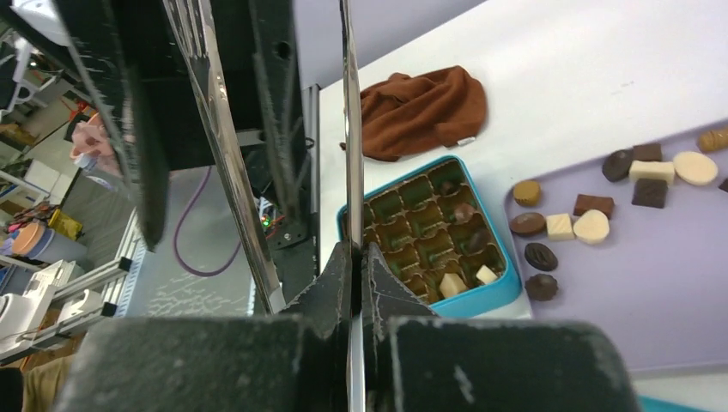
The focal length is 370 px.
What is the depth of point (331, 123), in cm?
72.9
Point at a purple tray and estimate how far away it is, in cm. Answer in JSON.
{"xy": [643, 282], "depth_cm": 34.1}
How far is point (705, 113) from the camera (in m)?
0.39
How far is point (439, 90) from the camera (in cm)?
55.9
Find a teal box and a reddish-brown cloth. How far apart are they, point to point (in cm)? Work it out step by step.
Teal box: at (418, 225), depth ≈ 48.1 cm
Reddish-brown cloth: at (423, 111), depth ≈ 56.3 cm
Gap across the image ≈ 17.1 cm
Depth gap = 56.3 - 48.1 = 8.2 cm
Total distance = √(gap across the image² + depth gap²) = √(17.1² + 8.2²) = 19.0 cm
